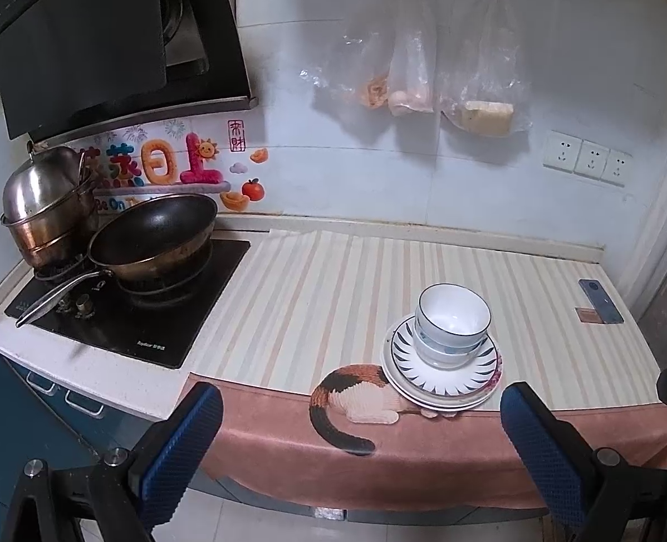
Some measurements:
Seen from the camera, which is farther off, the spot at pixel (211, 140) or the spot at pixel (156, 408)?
the spot at pixel (211, 140)
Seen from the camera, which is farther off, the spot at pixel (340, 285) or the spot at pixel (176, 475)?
the spot at pixel (340, 285)
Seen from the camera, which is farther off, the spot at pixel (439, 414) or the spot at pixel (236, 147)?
the spot at pixel (236, 147)
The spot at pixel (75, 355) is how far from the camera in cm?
~55.4 centimetres
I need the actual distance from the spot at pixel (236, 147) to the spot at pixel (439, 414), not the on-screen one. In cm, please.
~72.1 centimetres
